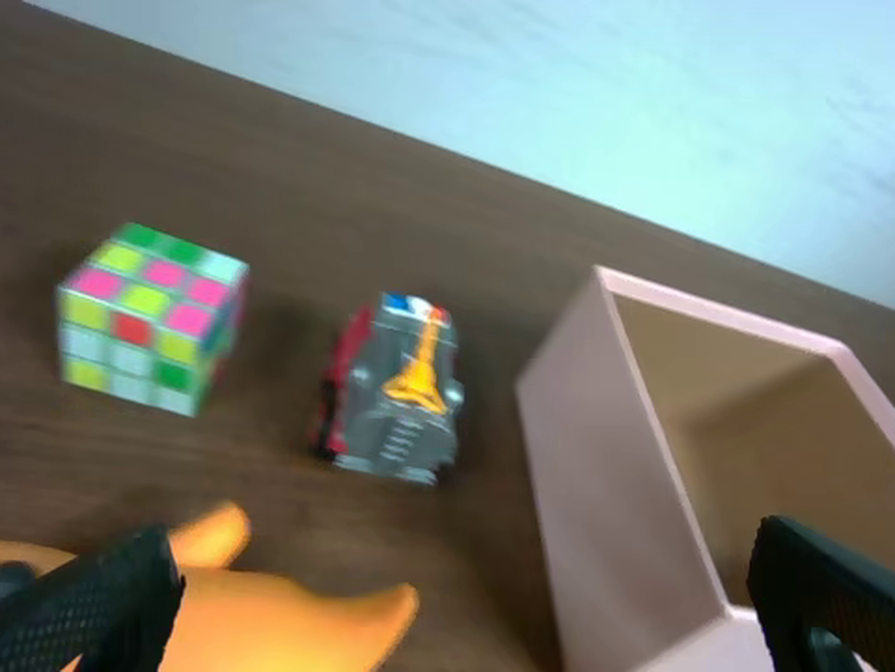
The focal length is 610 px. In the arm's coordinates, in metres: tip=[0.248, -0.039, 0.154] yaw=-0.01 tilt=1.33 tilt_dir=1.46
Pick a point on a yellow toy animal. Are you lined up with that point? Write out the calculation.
Yellow toy animal: pixel (254, 626)
Going straight down, the gripper lands: below the picture
Gap right in the picture ≈ -0.022 m
Gap up in the picture ≈ 0.027 m
Picture right, in the arm's axes = (cos(yaw), sin(yaw)) = (cos(-0.01), sin(-0.01)) = (1.000, -0.010)
Picture up, in the arm's axes = (-sin(yaw), cos(yaw)) = (0.010, 1.000)
Move = gap right × picture right + gap up × picture up = -0.022 × (1.000, -0.010) + 0.027 × (0.010, 1.000) = (-0.022, 0.027) m
Target = tip + move = (0.248, -0.039) + (-0.022, 0.027) = (0.226, -0.012) m
Distance to move = √((-0.022)² + 0.027²) = 0.035 m
Lined up (within 0.02 m)? 0.035 ≥ 0.02, so no
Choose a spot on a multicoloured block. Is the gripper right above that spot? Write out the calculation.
Multicoloured block: pixel (151, 299)
Going straight down, the gripper lands: below the picture
Gap right in the picture ≈ -0.097 m
Gap up in the picture ≈ 0.149 m
Picture right, in the arm's axes = (cos(yaw), sin(yaw)) = (cos(-0.01), sin(-0.01)) = (1.000, -0.010)
Picture up, in the arm's axes = (-sin(yaw), cos(yaw)) = (0.010, 1.000)
Move = gap right × picture right + gap up × picture up = -0.097 × (1.000, -0.010) + 0.149 × (0.010, 1.000) = (-0.096, 0.150) m
Target = tip + move = (0.248, -0.039) + (-0.096, 0.150) = (0.152, 0.111) m
Distance to move = √((-0.096)² + 0.150²) = 0.178 m
Lined up (within 0.02 m)? 0.178 ≥ 0.02, so no
